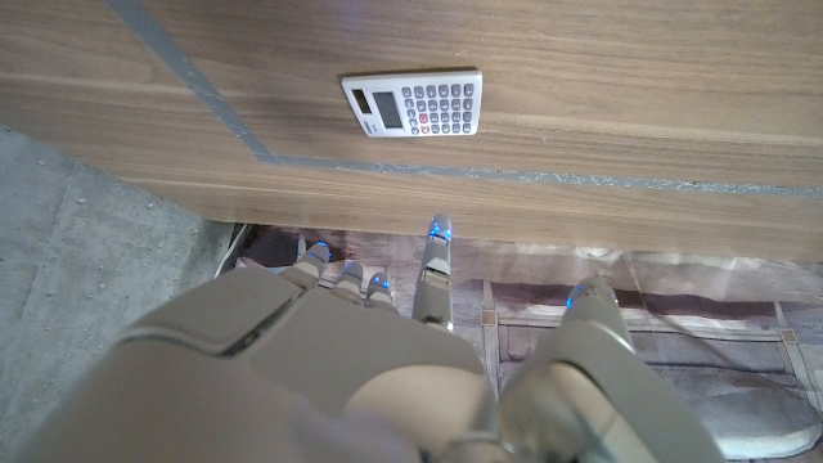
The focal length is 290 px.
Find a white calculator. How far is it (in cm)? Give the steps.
Pixel: (406, 104)
Opposite edges: (352, 108), (479, 101)
Span in the image = sqrt((479 - 352)^2 + (108 - 101)^2) = 127 px
True span ≈ 8.4 cm
Depth = focal length * true span / span in the image = 290 * 8.4 / 127 = 19.2 cm
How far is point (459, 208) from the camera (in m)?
0.389
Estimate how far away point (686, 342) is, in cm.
48.7
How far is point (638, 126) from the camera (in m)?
0.205
